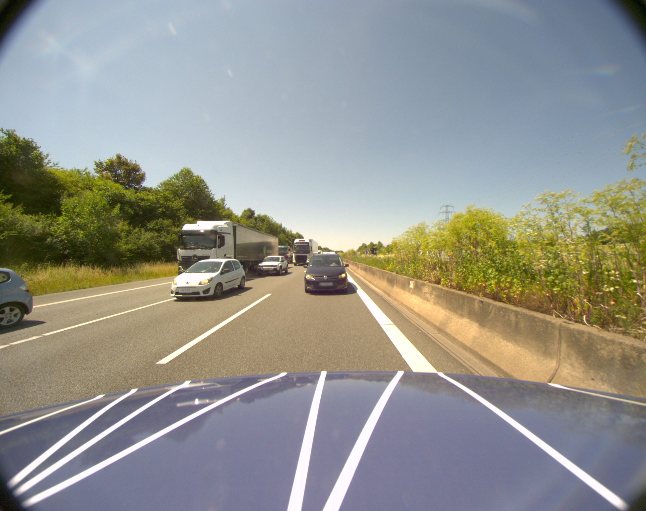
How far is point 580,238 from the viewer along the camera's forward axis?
2461 mm

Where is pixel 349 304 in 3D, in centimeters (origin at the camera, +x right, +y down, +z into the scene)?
(85, 155, 758)

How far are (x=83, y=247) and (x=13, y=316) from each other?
1436 cm

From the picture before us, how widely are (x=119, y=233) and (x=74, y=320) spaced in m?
18.0

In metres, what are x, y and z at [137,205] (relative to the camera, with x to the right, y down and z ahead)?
(-20.01, -5.58, 24.26)

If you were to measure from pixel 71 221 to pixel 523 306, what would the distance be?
23987mm

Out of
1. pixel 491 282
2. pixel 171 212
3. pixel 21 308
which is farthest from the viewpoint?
pixel 171 212

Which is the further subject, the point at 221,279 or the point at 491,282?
the point at 221,279

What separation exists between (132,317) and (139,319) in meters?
0.49

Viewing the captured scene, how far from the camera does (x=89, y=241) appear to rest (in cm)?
1606

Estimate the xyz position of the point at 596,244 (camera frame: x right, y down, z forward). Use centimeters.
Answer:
(239, -12, 199)

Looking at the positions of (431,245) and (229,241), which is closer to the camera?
(431,245)

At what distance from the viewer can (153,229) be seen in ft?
79.3

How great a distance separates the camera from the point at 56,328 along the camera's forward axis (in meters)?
5.64

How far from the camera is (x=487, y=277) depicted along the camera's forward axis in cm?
361

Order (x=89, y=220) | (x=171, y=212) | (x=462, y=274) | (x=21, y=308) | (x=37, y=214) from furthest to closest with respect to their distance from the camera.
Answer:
(x=171, y=212) → (x=37, y=214) → (x=89, y=220) → (x=21, y=308) → (x=462, y=274)

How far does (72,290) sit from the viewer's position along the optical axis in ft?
37.8

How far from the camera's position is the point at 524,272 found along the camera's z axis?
306 centimetres

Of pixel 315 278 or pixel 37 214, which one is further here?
pixel 37 214

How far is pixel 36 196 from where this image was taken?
56.4 feet

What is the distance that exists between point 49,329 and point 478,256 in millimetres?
9875

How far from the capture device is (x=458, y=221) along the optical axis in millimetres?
5295

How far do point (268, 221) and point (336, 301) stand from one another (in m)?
73.5
